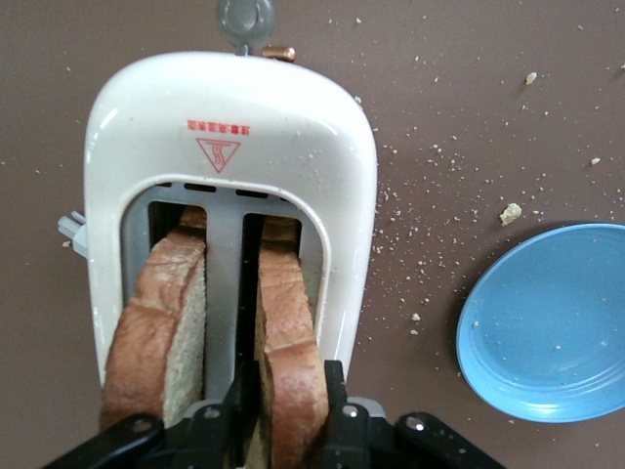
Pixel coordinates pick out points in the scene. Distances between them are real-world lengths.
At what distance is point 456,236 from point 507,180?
0.061 m

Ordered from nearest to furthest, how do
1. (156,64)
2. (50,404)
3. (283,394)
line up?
(283,394) → (156,64) → (50,404)

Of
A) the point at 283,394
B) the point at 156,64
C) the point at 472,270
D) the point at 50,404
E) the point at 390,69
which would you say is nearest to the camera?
the point at 283,394

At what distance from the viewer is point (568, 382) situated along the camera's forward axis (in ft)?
1.184

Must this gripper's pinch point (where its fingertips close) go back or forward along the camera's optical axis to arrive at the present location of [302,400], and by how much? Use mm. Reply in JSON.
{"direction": "back", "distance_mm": 50}

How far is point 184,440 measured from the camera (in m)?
0.103

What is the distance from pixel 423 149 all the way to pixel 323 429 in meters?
0.242

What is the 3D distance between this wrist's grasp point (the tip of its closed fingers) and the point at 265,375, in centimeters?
4.1

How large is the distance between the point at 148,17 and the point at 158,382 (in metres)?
0.273

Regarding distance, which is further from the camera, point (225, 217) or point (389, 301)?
point (389, 301)

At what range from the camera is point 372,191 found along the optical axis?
0.537ft

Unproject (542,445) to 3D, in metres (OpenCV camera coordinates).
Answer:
(0.241, 0.219, 0.399)

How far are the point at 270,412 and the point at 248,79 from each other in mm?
117

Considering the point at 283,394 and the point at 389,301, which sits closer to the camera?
the point at 283,394

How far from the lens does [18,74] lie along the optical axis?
294mm

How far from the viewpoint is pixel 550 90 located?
0.932 feet

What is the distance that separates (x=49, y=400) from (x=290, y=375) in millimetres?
420

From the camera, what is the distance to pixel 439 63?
11.07 inches

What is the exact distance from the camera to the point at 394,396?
38.4 centimetres

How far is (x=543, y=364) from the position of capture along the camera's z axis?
358mm

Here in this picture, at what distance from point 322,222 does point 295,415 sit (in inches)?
2.95

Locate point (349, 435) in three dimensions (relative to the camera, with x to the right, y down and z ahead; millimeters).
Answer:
(9, 53, 101)

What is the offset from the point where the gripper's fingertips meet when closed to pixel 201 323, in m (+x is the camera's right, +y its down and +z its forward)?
(-0.042, -0.023, 0.009)

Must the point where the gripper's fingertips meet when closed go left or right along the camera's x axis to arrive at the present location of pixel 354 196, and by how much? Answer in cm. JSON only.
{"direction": "right", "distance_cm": 2.6}

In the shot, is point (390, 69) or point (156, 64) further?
point (390, 69)

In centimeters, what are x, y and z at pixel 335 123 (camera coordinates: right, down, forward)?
(0.8, -4.4, 14.6)

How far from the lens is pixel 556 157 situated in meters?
0.300
